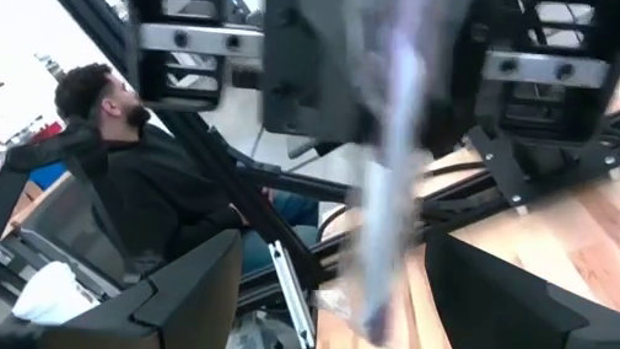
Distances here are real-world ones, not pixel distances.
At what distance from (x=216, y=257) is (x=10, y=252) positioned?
351.8cm

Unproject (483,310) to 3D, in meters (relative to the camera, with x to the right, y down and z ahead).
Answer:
(0.034, 0.027, 0.079)

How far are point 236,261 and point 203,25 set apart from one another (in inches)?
4.00

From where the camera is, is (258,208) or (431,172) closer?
(258,208)

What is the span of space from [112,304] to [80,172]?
615 millimetres

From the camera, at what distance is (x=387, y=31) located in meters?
0.071

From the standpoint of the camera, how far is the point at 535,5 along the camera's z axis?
5.81 inches

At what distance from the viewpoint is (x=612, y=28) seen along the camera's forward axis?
0.467ft

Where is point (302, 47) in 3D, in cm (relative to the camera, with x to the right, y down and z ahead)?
(-0.3, -4.2, 13.2)

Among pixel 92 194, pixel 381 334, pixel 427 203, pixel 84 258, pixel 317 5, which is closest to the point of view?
pixel 381 334

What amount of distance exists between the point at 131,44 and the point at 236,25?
4.0 cm

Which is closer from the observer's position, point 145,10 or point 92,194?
point 145,10

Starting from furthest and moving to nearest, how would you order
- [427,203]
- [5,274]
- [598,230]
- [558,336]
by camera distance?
1. [5,274]
2. [427,203]
3. [598,230]
4. [558,336]

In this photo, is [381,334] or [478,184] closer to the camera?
[381,334]

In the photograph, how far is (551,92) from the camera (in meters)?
0.160

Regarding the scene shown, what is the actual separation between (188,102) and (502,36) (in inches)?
4.91

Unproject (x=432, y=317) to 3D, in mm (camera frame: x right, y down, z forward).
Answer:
(143, 166, 466)

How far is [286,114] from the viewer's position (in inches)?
5.54

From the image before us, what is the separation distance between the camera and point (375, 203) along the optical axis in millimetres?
84

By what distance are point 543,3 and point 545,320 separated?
5.05 inches

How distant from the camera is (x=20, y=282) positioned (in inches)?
114.34

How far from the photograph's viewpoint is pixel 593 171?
477 mm

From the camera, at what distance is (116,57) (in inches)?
17.54
